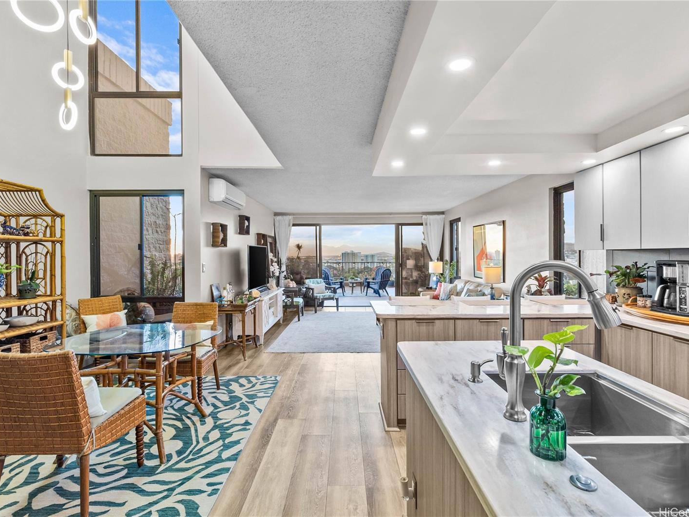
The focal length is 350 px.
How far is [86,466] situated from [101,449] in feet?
2.81

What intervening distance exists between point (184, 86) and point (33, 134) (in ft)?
5.47

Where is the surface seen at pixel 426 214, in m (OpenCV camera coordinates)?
(2.06, -1.10, 8.83)

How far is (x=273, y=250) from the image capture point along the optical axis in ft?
27.3

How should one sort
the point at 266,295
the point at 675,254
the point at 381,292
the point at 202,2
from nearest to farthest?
the point at 202,2 → the point at 675,254 → the point at 266,295 → the point at 381,292

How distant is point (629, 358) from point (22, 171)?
5385 millimetres

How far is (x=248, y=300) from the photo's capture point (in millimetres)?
4918

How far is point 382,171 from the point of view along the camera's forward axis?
142 inches

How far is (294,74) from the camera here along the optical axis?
6.66 ft

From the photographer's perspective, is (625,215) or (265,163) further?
(265,163)

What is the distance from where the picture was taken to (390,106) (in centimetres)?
218

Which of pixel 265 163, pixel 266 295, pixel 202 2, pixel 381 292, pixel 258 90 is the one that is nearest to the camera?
pixel 202 2

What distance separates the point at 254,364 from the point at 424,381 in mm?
3424

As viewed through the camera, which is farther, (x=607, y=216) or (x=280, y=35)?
(x=607, y=216)

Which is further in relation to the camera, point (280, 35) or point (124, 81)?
point (124, 81)

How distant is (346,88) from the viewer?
2.21m

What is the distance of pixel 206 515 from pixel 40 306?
2883 mm

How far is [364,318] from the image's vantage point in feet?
23.7

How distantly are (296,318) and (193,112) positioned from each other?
4400 mm

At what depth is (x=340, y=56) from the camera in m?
1.87

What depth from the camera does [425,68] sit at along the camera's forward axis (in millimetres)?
1595

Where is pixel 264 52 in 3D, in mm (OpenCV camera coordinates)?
(-414, -1056, 1804)

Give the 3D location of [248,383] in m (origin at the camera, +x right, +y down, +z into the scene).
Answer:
(-0.99, 1.29, 3.64)
